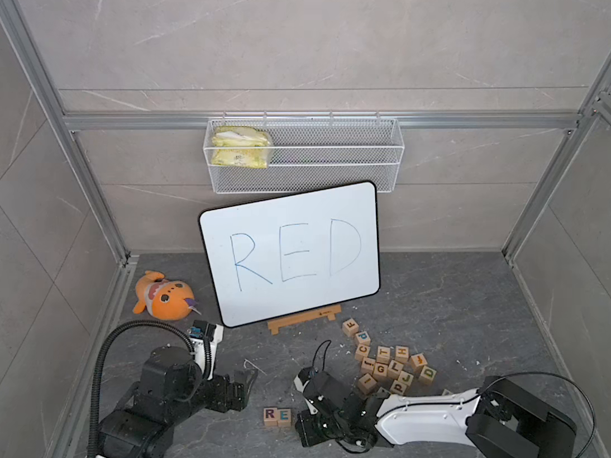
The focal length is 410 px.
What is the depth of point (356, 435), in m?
0.666
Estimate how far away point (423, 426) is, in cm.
57.0
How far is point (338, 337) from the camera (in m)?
1.046
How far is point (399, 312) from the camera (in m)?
1.100
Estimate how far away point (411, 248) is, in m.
1.277
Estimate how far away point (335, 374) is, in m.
0.976
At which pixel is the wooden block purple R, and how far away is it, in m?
(272, 415), 0.884 m
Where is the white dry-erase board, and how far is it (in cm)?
(276, 257), 95.3 cm
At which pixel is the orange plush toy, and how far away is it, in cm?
(168, 300), 101.3 cm
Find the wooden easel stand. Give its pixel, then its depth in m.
(331, 313), 1.040 m
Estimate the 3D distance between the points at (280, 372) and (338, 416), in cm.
30.9
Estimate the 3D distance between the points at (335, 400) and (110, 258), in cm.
88.4
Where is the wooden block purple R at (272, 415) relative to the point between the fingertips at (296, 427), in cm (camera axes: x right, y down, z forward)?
-5.1, -2.7, -0.3
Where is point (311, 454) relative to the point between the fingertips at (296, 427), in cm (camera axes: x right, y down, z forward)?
3.3, 4.7, -3.0
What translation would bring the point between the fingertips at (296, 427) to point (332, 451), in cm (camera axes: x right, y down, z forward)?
7.6, 4.2, -2.5
